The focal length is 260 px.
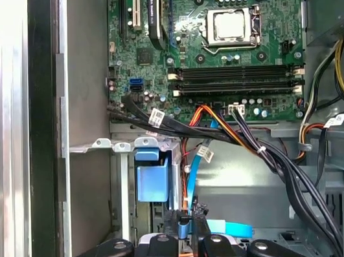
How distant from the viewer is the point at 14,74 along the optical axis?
1.197ft

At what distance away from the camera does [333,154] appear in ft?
0.813

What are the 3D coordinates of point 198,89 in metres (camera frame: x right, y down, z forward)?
(0.033, -0.048, 0.313)

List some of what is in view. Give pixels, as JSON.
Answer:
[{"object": "light blue flat cable", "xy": [192, 182]}]

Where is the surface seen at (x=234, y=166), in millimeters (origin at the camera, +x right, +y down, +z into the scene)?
(82, 50, 339)

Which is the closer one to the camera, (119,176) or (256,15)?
(256,15)

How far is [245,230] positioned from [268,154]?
0.343 ft

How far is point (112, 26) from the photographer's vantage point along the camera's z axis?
332 millimetres

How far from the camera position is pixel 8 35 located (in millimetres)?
364

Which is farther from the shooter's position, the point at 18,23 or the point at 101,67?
the point at 18,23

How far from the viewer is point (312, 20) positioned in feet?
0.994

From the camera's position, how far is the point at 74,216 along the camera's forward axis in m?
0.232

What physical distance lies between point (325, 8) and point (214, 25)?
0.121m

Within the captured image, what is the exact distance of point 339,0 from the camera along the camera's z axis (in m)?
0.244

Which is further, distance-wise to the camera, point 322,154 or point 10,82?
point 10,82

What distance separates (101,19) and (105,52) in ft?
0.133

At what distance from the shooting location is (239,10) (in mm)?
314

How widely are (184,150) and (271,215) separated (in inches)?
6.34
